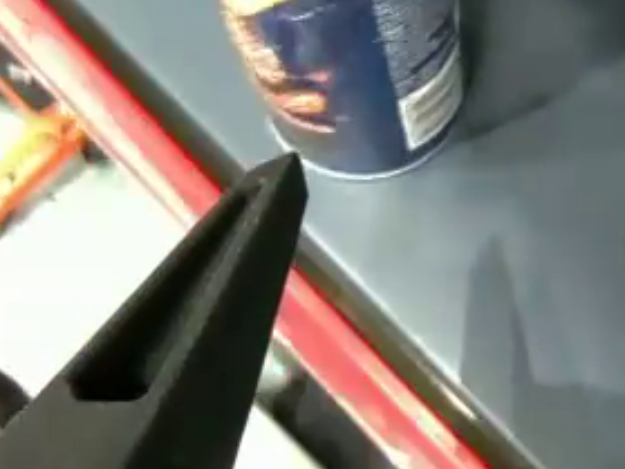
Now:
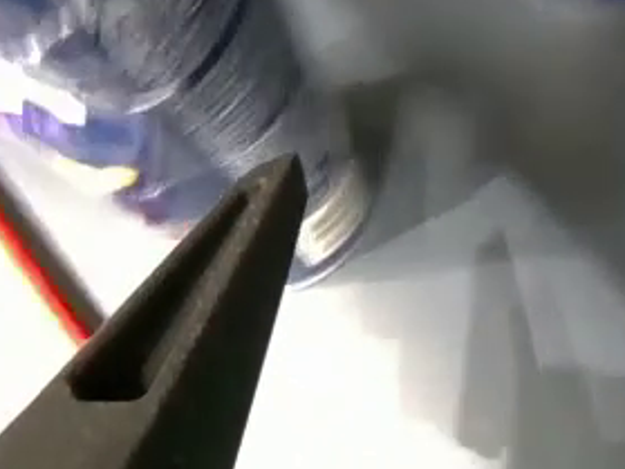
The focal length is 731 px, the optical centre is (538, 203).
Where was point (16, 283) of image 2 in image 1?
[40, 23]
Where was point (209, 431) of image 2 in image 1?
on the gripper
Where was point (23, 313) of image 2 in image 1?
[48, 46]
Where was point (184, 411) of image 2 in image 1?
on the gripper
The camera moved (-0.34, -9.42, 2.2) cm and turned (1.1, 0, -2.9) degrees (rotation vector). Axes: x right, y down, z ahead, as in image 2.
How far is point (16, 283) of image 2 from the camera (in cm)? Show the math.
Match in image 1: (40, 23)
Lens distortion: small
Corrected for the turn = (40, 23) rotated by (-1.1, 0, 2.9) degrees = (52, 13)
Shift in y = 13 - 283 = -270 px
Pixels from centre = 13 - 203 = -190 px
Depth = (focal length * move down - pixels from centre * move ahead) / shift = (731 * (-9.42) - (-190) * 2.2) / (-270) = (-6886.02 - (-418)) / (-270) = -6468.02 / (-270) = 24.0 cm
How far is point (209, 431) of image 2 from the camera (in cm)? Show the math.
Match in image 1: it moves with the camera, so can't triangulate
Depth ≈ 8.2 cm
